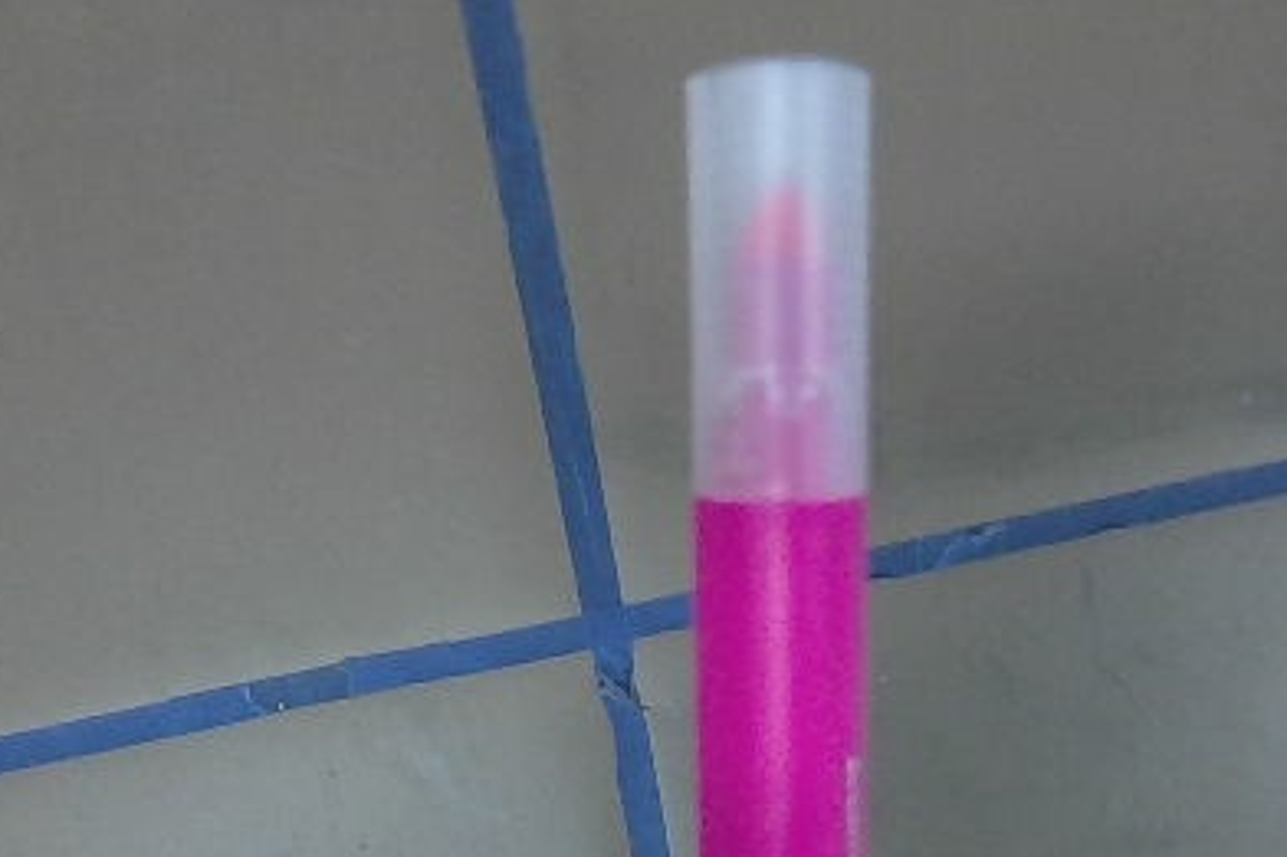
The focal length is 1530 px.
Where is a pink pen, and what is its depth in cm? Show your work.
Position in the image: (779, 129)
Opposite edges: (700, 747), (861, 747)
Span in the image = 861 - 700 = 161 px
Actual span ~ 1.5 cm
Distance from the camera = focal length * actual span / span in the image = 1530 * 1.5 / 161 = 14.3 cm
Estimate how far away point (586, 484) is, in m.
0.34
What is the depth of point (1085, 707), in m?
0.41
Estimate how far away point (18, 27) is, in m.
0.27
